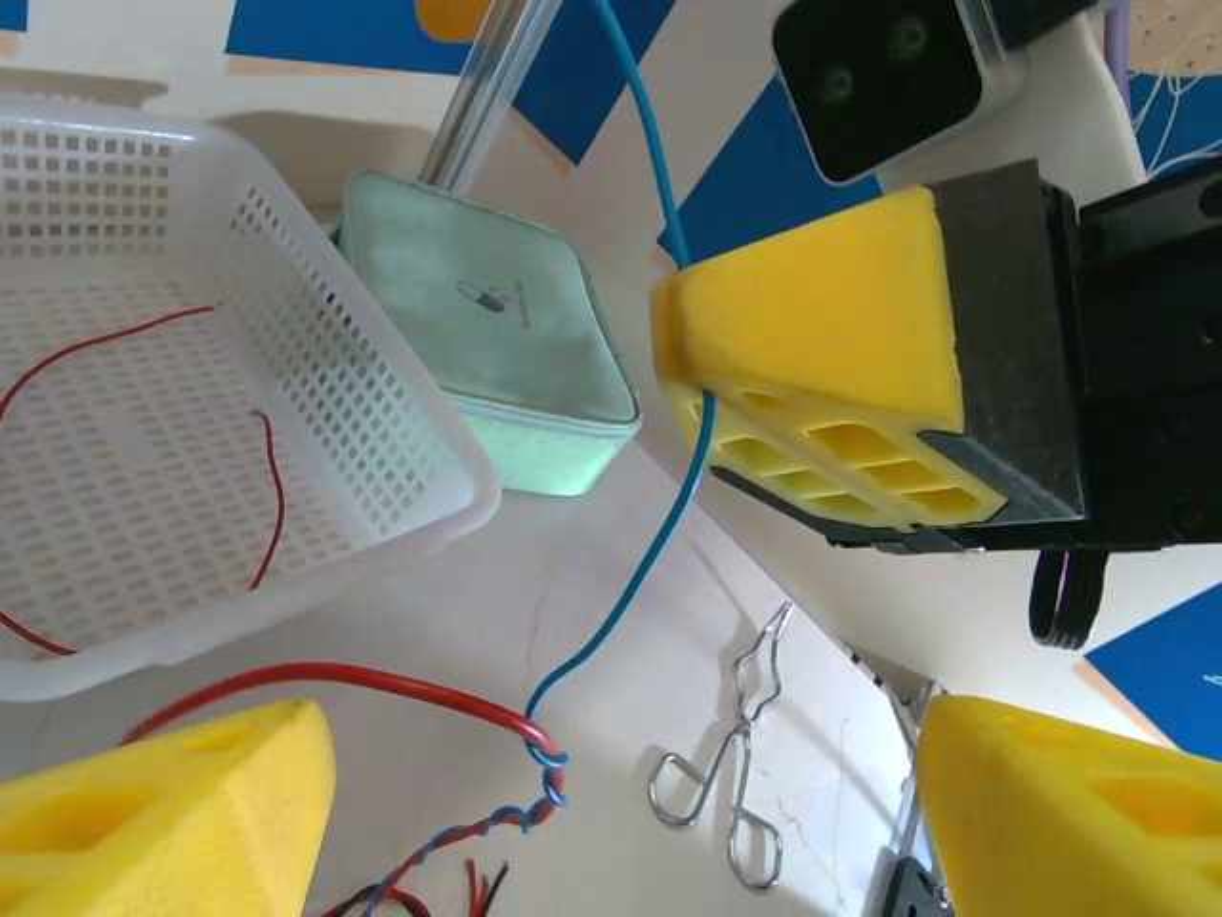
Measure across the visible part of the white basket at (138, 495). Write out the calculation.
Actual size ≈ 23.5 cm
Edges: (18, 399), (443, 399)
Size in pixels = 443 - 18 = 425 px
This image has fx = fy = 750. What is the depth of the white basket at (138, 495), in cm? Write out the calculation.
Distance = focal length · actual size / size in pixels = 750 · 23.5 / 425 = 41.5 cm
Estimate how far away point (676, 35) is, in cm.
65.3
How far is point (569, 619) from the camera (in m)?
0.537
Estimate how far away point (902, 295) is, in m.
0.099
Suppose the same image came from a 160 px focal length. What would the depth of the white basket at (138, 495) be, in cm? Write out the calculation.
Distance = focal length · actual size / size in pixels = 160 · 23.5 / 425 = 8.8 cm
